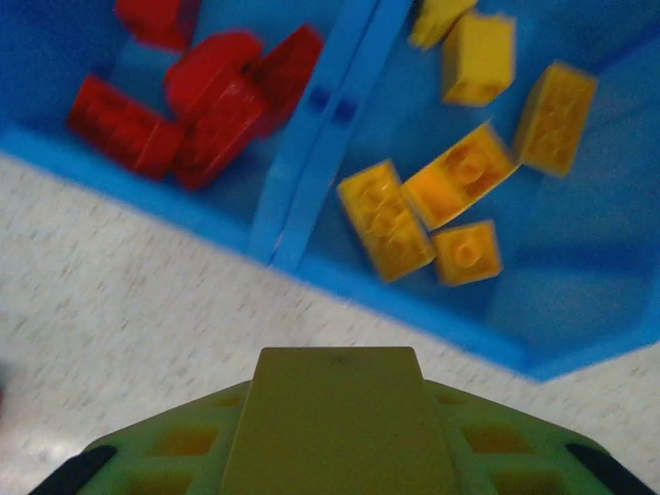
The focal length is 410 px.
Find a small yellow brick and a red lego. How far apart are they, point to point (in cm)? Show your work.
Small yellow brick: at (480, 45), depth ~ 23.2 cm
Red lego: at (127, 131), depth ~ 21.2 cm
Gap in the image plane ~ 20.2 cm
Depth gap = 23.2 - 21.2 = 2.0 cm
Distance = sqrt(gap in the image plane**2 + depth gap**2) = sqrt(20.2**2 + 2.0**2) = 20.3 cm
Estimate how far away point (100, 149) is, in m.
0.214
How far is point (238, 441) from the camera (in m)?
0.063
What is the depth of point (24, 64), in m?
0.181
